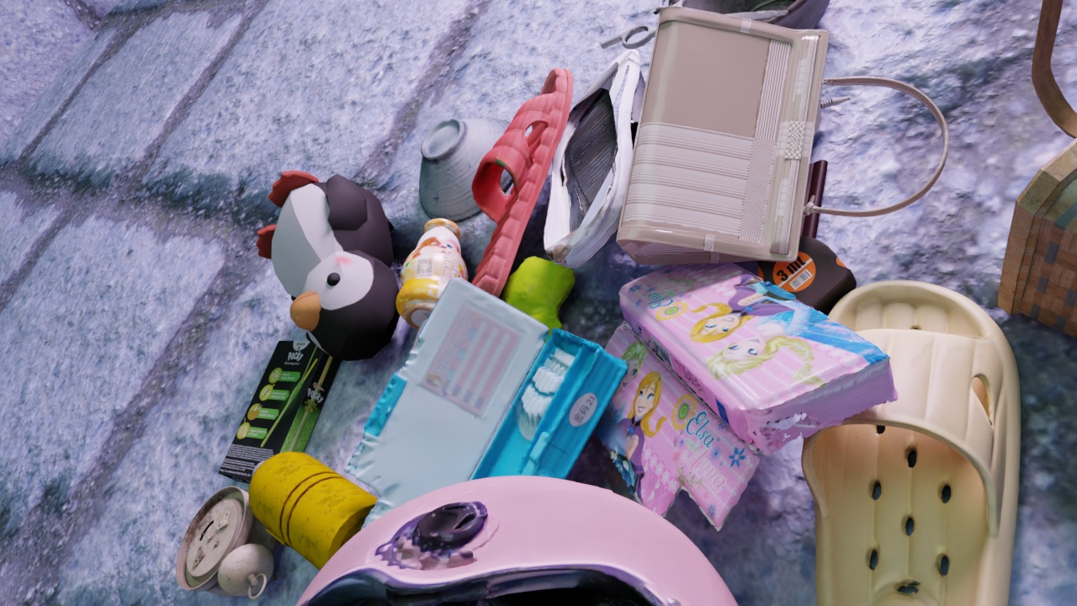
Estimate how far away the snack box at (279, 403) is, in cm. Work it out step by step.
Edges: (310, 341), (245, 483)
True span parallel to the image plane: about 15.7 cm
Span in pixels = sqrt((310 - 245)^2 + (483 - 341)^2) = 156 px
Focal length: about 770 px
Distance from the camera = focal length * true span / span in pixels = 770 * 15.7 / 156 = 77.5 cm
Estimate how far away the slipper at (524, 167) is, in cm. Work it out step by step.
Edges: (558, 68), (475, 286)
True span parallel to the image plane: about 21.4 cm
Span in pixels = sqrt((558 - 475)^2 + (286 - 68)^2) = 233 px
Distance from the camera = focal length * true span / span in pixels = 770 * 21.4 / 233 = 70.7 cm
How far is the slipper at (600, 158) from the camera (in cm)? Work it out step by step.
Edges: (622, 52), (578, 267)
True span parallel to the image plane: about 18.8 cm
Span in pixels = sqrt((622 - 578)^2 + (267 - 52)^2) = 219 px
Distance from the camera = focal length * true span / span in pixels = 770 * 18.8 / 219 = 66.1 cm
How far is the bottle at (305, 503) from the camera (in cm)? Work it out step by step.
Edges: (255, 469), (352, 536)
True span parallel to the image plane: about 10.0 cm
Span in pixels = sqrt((352 - 255)^2 + (536 - 469)^2) = 118 px
Distance from the camera = focal length * true span / span in pixels = 770 * 10.0 / 118 = 65.3 cm
